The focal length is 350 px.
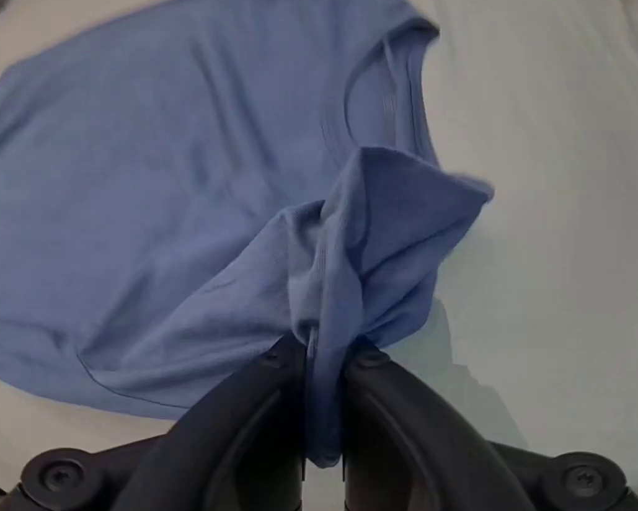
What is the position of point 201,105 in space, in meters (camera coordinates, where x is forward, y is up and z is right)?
(0.274, 0.126, -0.104)

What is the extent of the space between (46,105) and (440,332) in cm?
48.6

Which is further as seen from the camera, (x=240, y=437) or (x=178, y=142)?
(x=178, y=142)

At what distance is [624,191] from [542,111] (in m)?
0.092

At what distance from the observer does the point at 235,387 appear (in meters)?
0.085

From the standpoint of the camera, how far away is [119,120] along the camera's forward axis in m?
0.285

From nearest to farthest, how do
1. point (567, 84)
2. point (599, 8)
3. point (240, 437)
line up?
point (240, 437) → point (567, 84) → point (599, 8)

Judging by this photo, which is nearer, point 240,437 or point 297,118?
point 240,437

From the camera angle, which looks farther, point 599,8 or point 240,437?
point 599,8

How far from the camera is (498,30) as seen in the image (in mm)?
270

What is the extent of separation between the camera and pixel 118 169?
0.261m

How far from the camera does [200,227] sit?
225mm

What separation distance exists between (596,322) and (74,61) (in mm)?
616

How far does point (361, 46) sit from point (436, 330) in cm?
24.8

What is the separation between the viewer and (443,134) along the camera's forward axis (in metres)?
0.229

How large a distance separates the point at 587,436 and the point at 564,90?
0.267m

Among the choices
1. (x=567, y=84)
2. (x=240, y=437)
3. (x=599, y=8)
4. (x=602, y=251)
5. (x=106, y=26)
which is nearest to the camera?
(x=240, y=437)

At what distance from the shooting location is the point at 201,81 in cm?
28.9

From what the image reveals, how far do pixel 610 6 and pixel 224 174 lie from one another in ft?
1.752

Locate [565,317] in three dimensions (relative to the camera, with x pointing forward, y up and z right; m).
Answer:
(0.172, -0.043, 0.142)

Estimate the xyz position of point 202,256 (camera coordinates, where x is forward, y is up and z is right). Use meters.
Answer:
(0.215, -0.002, -0.073)

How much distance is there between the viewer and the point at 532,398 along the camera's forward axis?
163 mm

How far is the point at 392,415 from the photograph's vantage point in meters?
0.074
